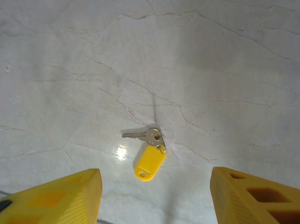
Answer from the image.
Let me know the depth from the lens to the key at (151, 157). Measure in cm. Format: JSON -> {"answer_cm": 20.3}
